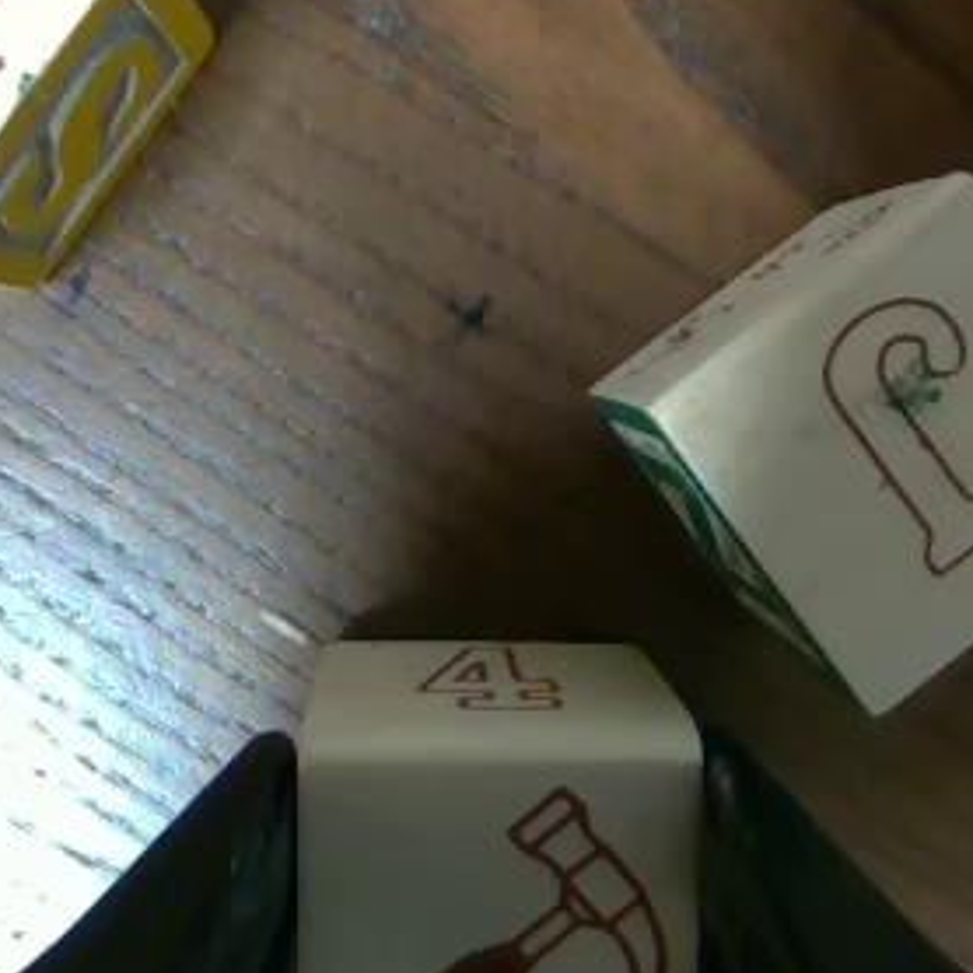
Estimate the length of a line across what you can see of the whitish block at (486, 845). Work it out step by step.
Physical size ≈ 2.9 cm
Opposite edges: (299, 845), (698, 845)
Apparent size = 698 - 299 = 399 px
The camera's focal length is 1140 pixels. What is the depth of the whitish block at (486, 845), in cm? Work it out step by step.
Depth = focal length × physical size / apparent size = 1140 × 2.9 / 399 = 8.3 cm
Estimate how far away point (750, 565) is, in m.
0.09
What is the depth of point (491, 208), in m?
0.11
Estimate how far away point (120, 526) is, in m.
0.11
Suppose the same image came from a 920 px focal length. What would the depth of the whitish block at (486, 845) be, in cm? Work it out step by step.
Depth = focal length × physical size / apparent size = 920 × 2.9 / 399 = 6.7 cm
